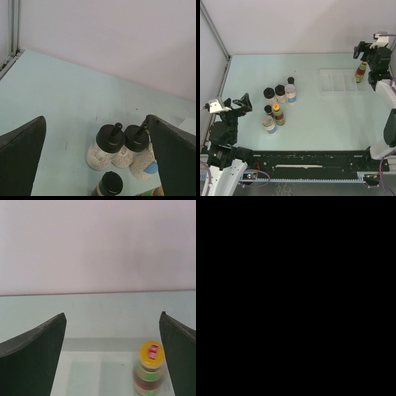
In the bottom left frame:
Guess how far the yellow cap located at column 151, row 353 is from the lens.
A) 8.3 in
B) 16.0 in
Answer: A
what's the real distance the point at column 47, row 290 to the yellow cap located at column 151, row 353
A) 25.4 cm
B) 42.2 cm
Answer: B
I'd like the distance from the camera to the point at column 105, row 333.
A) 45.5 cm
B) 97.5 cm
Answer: A
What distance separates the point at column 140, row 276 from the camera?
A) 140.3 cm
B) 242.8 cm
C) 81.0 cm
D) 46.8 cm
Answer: D
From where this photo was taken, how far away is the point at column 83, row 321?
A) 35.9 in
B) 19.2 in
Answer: B
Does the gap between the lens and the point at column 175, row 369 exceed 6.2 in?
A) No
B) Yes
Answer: A
